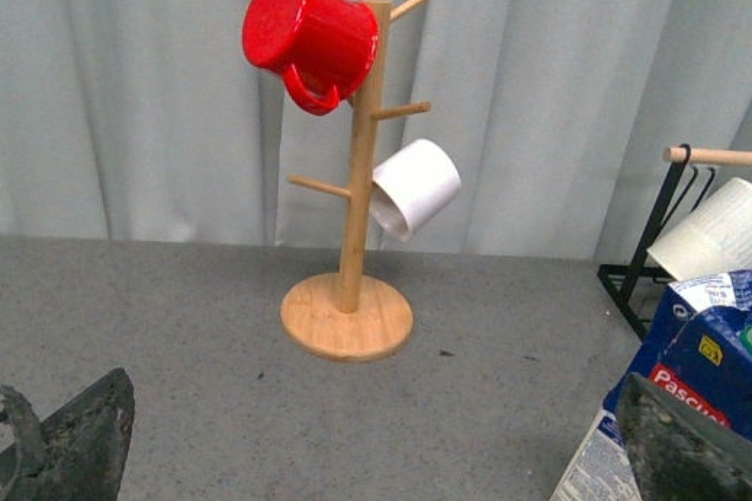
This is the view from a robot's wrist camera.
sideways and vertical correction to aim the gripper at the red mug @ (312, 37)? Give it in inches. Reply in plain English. 0.5 inches to the left and 0.8 inches up, then it's aligned.
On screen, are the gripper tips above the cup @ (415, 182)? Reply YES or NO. NO.
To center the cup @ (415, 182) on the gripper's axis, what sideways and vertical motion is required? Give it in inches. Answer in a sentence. Aligning the claw with the cup @ (415, 182) in the gripper's own frame takes 3.0 inches to the right and 4.1 inches down.
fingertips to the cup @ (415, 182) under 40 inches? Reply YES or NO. YES
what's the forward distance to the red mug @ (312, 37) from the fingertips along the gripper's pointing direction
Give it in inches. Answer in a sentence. That'd be 12.8 inches.
